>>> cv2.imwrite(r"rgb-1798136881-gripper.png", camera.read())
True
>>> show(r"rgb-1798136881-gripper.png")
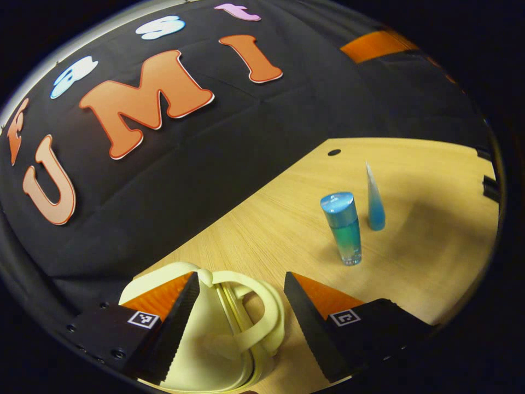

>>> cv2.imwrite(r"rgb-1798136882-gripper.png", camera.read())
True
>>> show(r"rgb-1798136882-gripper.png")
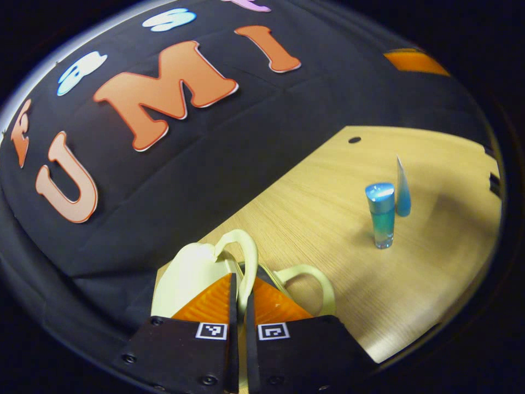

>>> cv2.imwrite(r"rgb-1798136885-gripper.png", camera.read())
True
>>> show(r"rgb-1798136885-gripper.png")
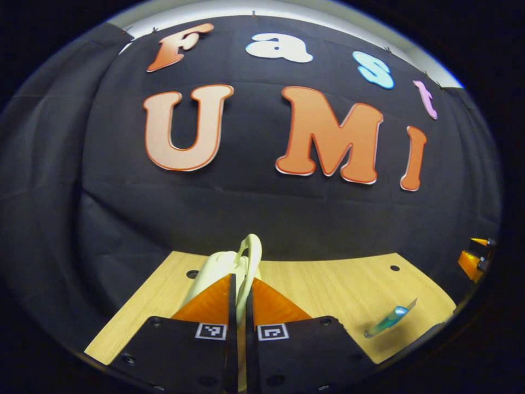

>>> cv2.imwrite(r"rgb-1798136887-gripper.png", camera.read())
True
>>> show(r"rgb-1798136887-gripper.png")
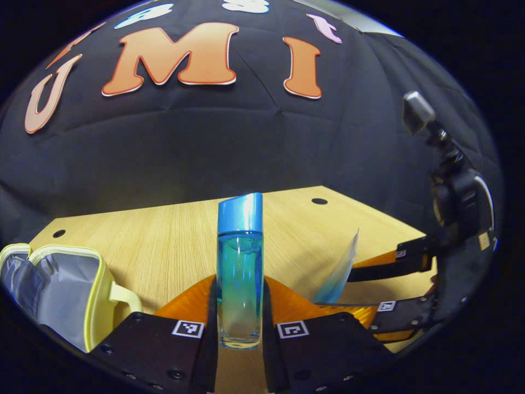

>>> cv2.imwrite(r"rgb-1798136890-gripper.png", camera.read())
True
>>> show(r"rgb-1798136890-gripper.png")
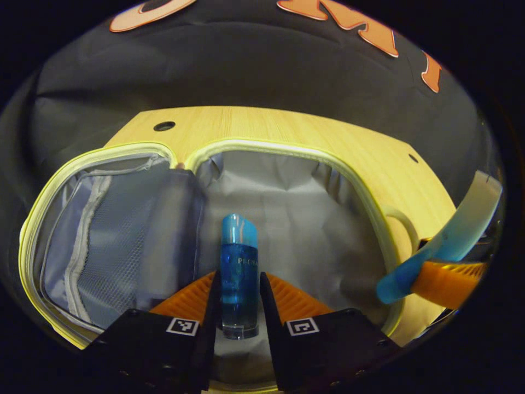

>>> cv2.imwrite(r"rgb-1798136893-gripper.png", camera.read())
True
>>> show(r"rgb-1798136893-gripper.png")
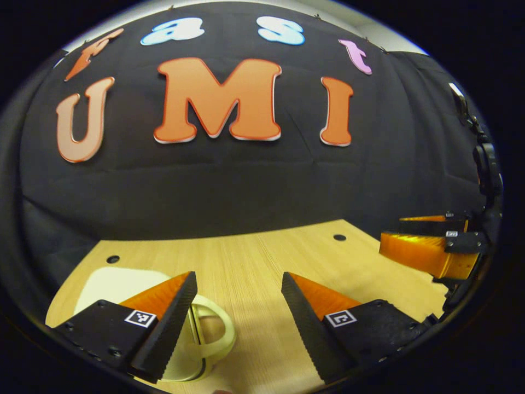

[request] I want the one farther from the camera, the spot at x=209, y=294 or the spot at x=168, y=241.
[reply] spot at x=168, y=241
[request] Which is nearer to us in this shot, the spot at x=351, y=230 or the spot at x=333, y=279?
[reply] spot at x=333, y=279
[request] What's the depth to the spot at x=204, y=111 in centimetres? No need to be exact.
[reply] 44
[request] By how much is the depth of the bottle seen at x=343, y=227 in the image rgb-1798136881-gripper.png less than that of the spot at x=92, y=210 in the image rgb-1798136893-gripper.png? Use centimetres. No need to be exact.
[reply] 26
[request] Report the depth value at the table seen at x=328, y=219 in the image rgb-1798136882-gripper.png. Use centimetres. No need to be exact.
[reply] 38
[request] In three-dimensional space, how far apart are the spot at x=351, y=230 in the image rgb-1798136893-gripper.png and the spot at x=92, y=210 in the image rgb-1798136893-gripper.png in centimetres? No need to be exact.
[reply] 108
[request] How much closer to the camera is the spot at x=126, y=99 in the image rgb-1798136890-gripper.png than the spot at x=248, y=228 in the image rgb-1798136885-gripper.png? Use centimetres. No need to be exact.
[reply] 30
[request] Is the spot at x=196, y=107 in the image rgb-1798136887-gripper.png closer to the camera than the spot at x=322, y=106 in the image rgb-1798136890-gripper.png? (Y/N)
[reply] Y
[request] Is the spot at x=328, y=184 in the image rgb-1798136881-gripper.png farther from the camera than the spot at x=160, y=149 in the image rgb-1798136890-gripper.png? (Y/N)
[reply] Y
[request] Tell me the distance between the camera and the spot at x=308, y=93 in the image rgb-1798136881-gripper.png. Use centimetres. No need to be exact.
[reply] 60
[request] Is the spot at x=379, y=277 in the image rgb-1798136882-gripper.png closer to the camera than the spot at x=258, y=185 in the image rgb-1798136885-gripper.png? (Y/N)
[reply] Y
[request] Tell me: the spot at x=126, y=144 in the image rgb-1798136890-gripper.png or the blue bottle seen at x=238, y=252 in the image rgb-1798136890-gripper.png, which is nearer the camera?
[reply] blue bottle seen at x=238, y=252 in the image rgb-1798136890-gripper.png
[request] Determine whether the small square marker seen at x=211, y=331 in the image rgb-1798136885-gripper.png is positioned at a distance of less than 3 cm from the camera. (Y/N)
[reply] N
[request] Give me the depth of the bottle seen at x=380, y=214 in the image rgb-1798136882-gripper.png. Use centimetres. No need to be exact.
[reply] 19
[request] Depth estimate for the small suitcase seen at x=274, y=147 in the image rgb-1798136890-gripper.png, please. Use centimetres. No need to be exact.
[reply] 23
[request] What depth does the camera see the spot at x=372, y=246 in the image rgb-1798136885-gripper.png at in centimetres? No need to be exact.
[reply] 68
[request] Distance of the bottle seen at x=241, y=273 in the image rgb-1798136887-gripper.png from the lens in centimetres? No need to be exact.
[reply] 11
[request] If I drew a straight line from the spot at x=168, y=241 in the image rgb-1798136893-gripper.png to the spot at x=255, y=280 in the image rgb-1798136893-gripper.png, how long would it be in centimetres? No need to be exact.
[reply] 39
